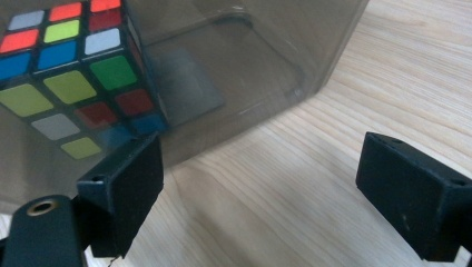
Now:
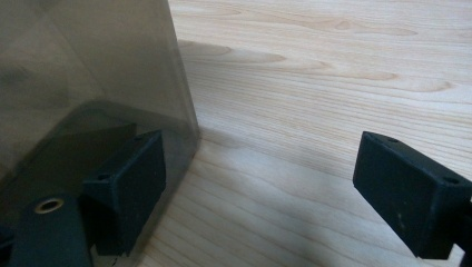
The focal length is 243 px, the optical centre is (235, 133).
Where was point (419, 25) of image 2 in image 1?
out of view
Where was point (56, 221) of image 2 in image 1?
on the gripper
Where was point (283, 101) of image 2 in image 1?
out of view
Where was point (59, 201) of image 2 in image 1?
on the gripper
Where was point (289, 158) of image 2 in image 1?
out of view
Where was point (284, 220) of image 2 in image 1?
out of view
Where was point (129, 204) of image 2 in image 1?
on the gripper
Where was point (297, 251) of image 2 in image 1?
out of view
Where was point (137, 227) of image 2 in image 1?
on the gripper
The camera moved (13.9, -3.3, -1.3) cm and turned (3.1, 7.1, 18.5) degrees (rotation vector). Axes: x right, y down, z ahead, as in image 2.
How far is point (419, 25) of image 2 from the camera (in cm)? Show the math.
Same point in image 1: out of view, so can't triangulate
Depth ~ 20.7 cm
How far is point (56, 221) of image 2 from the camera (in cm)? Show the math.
Same point in image 1: it moves with the camera, so can't triangulate
Depth ~ 5.4 cm
